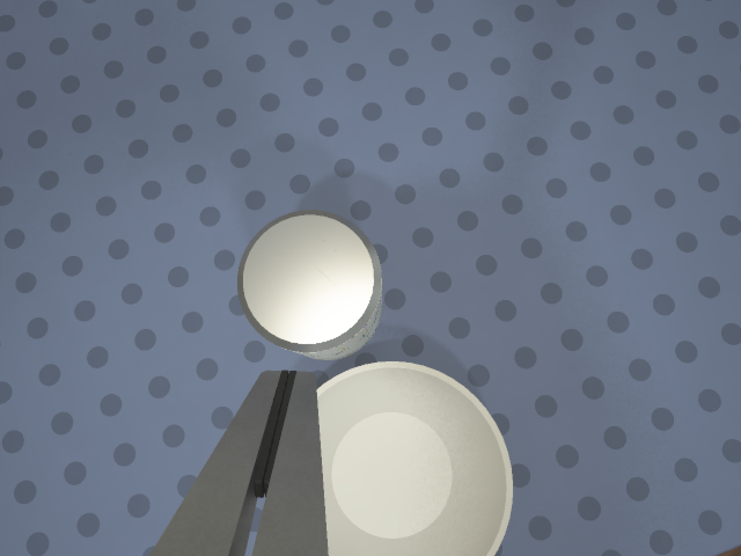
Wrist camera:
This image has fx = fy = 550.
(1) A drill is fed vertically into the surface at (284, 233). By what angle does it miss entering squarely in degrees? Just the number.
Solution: 0
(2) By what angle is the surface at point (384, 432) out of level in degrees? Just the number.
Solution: 0
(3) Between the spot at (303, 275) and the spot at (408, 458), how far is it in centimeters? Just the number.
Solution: 15
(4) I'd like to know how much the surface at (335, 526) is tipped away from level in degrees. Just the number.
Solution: 43
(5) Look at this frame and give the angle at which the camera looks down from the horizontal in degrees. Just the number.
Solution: 79
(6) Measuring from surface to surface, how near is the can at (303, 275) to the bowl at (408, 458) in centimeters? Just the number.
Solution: 1
